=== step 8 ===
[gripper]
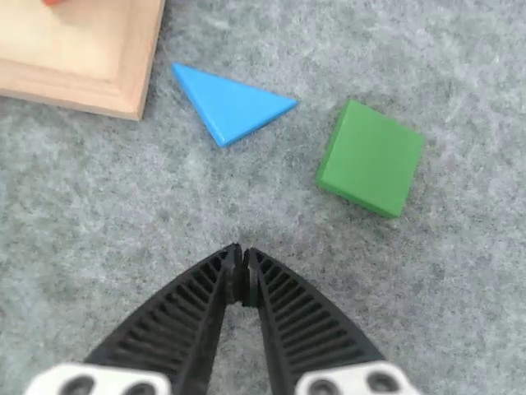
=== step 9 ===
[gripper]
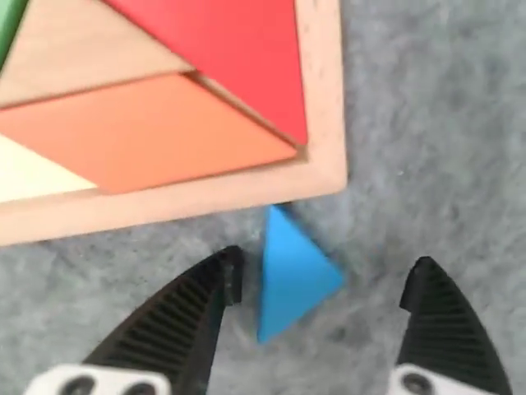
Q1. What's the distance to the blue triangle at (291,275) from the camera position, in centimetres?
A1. 10.8

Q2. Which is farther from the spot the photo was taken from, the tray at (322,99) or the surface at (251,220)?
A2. surface at (251,220)

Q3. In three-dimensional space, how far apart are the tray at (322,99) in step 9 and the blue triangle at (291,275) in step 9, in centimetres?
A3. 5.1

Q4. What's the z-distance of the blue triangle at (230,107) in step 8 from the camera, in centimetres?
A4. 13.6

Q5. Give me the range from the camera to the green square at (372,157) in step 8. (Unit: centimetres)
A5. 14.3

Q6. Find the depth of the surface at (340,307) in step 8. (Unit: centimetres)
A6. 14.4

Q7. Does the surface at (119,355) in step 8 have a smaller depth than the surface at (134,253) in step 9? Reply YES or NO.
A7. YES

